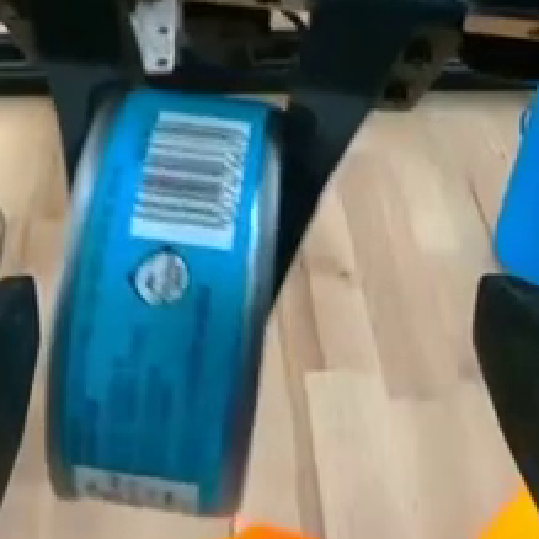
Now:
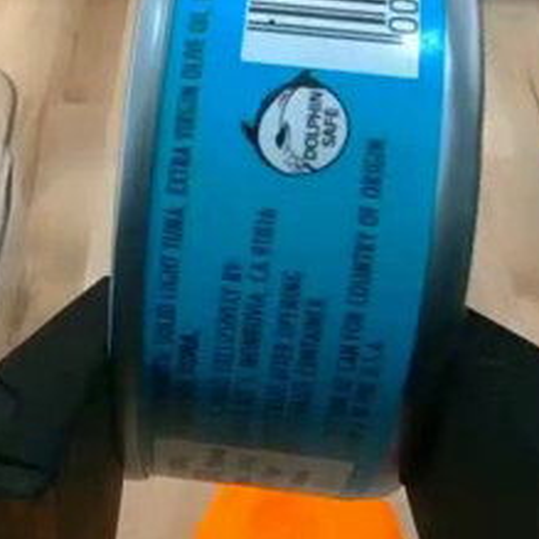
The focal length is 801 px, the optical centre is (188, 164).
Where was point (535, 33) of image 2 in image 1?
[471, 136]
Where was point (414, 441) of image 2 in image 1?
on the gripper
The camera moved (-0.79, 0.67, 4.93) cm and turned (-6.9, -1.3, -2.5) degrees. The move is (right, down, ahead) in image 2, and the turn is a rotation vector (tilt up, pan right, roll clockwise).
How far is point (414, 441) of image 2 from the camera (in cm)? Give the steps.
Same point in image 1: it moves with the camera, so can't triangulate
Depth by eye ≈ 8.4 cm
